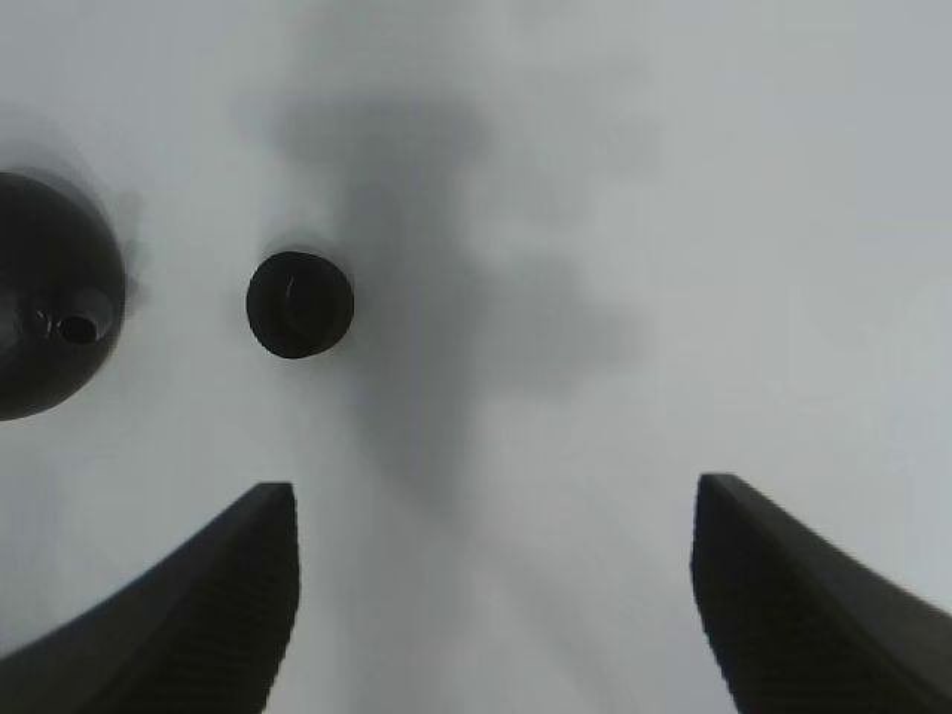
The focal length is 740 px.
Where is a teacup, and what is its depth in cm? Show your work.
Pixel: (299, 305)
Endpoints: (246, 305), (353, 305)
Size in pixels = 353 − 246 = 107 px
True size ≈ 4.4 cm
Distance = focal length × true size ÷ size in pixels = 740 × 4.4 ÷ 107 = 30.4 cm
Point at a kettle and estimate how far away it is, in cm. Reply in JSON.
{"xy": [45, 298], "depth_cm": 29.1}
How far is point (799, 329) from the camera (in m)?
0.288
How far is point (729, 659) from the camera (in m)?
0.106
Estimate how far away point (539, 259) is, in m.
0.318
